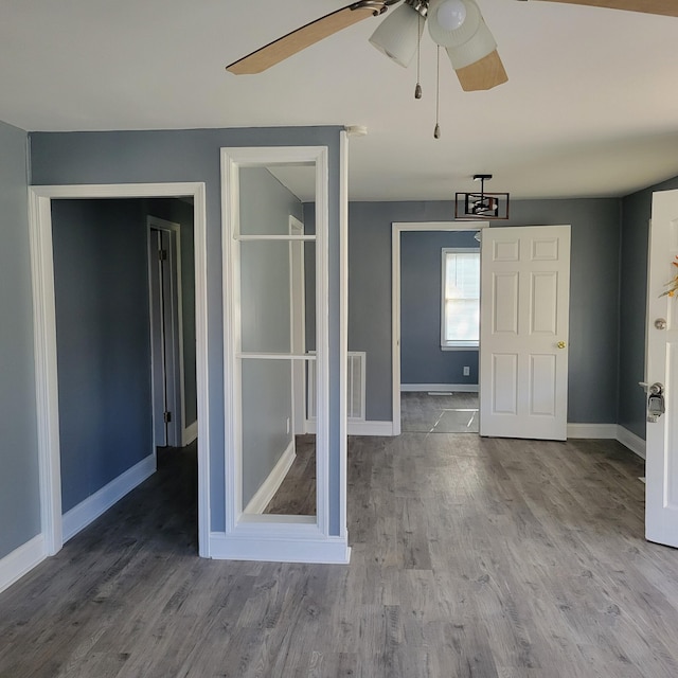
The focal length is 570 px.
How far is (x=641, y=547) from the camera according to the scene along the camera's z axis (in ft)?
10.4

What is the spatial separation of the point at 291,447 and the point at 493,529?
2.05 metres

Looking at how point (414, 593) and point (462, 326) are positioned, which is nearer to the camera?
point (414, 593)

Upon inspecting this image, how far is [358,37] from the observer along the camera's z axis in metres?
1.87

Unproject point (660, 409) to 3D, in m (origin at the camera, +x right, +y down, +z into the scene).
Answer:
(1.77, 0.39, 3.14)

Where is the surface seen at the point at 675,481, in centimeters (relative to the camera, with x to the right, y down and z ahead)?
(184, 78, 311)

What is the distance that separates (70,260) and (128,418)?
1282 millimetres

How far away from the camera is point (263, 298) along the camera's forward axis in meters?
3.95

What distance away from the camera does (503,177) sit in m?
4.29

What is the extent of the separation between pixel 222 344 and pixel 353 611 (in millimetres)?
1419

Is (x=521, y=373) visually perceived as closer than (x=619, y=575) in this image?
No

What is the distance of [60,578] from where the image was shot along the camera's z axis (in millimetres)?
2844

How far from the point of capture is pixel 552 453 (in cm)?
498

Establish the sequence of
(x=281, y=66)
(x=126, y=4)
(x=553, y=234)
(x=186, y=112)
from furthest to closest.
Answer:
1. (x=553, y=234)
2. (x=186, y=112)
3. (x=281, y=66)
4. (x=126, y=4)

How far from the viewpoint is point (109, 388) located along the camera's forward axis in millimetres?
3846

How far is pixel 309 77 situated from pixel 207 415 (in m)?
1.71

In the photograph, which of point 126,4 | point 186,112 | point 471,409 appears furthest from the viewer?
point 471,409

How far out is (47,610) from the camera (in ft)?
8.41

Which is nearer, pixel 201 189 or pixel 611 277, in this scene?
pixel 201 189

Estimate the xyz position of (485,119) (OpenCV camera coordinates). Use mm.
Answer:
(717, -1074, 2787)

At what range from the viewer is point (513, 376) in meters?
5.38

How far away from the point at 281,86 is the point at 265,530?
216 cm

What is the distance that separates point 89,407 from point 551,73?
3.13 m
